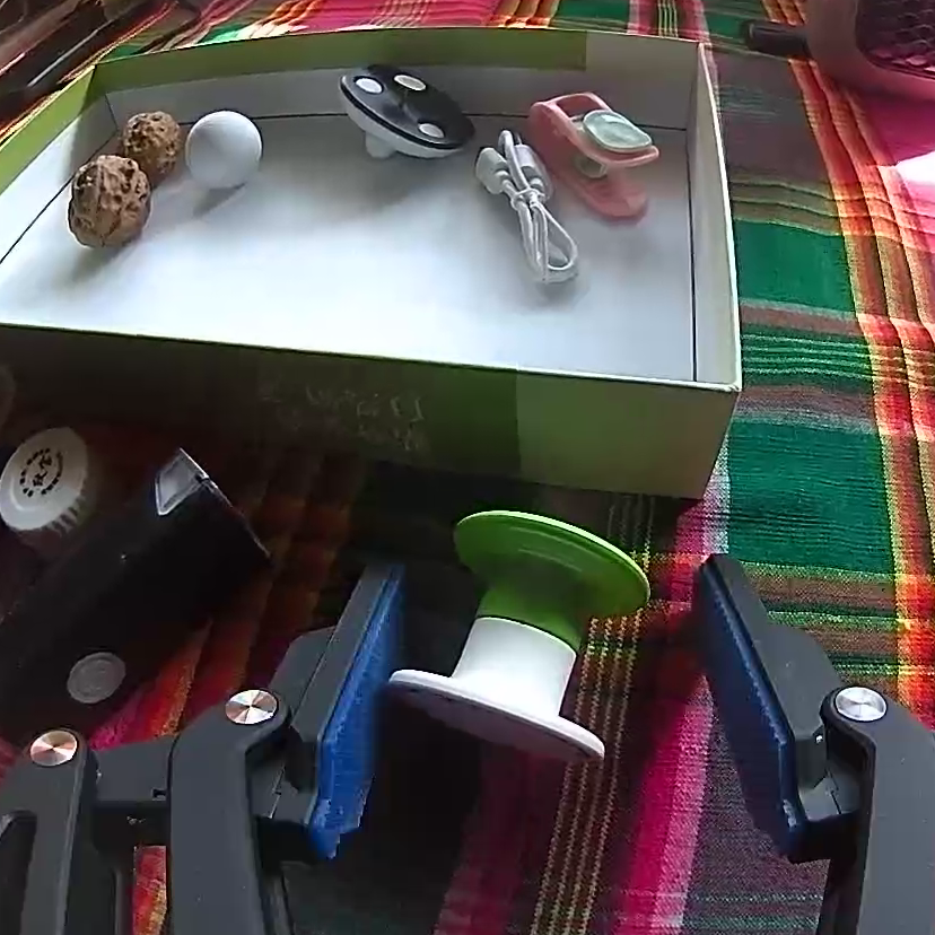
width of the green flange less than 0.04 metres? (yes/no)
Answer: yes
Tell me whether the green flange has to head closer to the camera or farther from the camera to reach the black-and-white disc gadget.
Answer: farther
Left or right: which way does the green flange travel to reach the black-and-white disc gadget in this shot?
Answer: left
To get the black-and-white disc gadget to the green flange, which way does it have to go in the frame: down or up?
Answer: down
